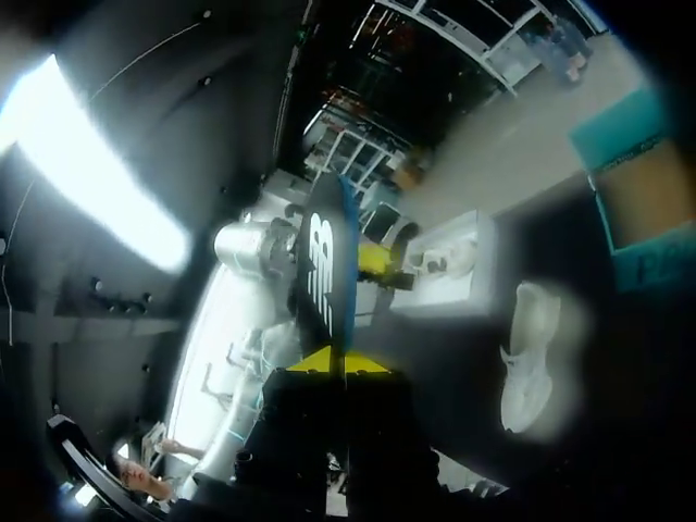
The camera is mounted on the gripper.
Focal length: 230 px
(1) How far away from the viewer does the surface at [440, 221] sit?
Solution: about 225.9 cm
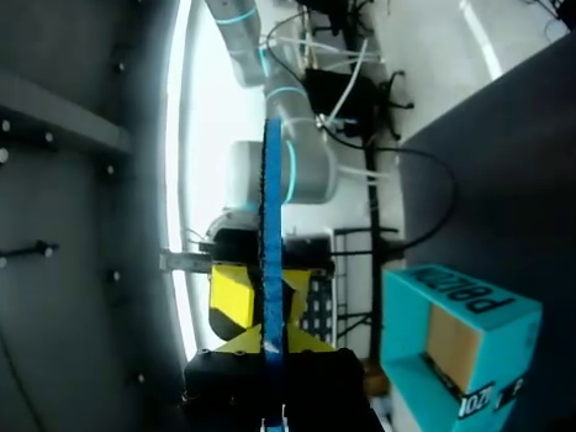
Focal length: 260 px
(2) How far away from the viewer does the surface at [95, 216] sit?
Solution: about 235.2 cm
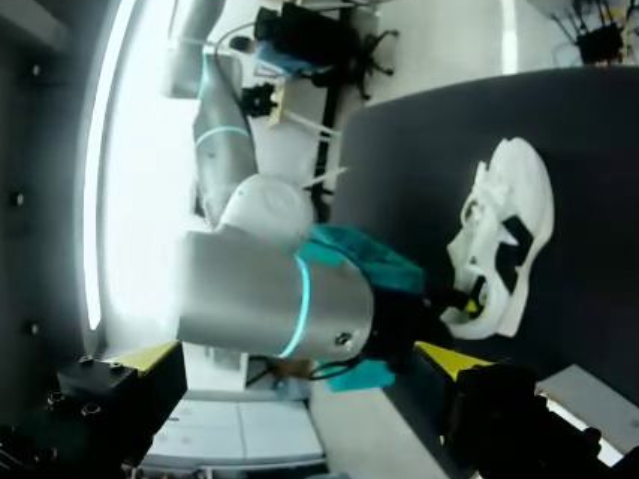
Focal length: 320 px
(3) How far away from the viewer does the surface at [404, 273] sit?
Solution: about 59.7 cm
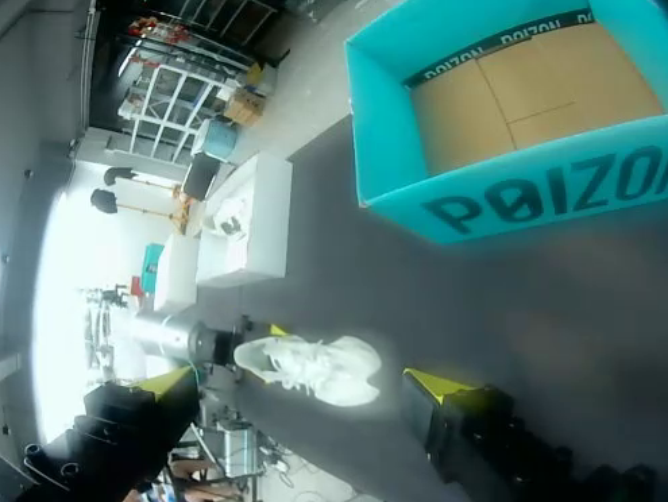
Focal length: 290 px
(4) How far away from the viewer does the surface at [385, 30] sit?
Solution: about 31.2 cm
